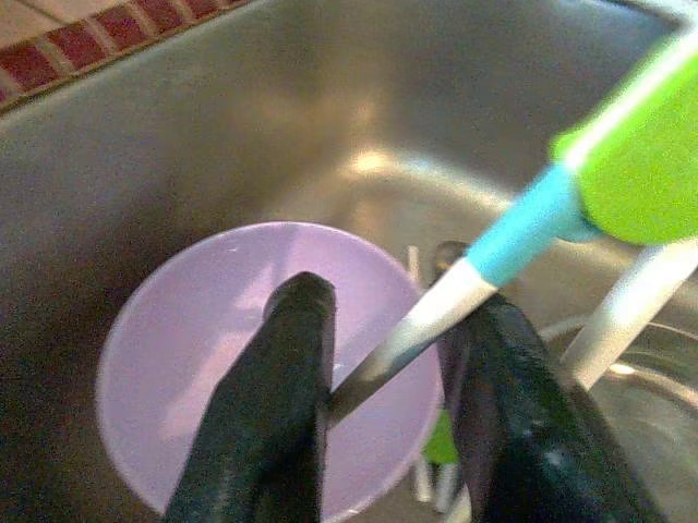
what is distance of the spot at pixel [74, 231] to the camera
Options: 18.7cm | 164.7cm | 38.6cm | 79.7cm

18.7cm

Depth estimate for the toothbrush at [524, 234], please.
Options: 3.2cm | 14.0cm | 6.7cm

6.7cm

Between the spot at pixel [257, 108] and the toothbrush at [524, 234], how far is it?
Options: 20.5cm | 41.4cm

20.5cm

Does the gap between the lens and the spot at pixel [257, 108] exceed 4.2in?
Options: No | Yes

Yes

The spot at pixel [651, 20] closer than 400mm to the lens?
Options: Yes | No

Yes

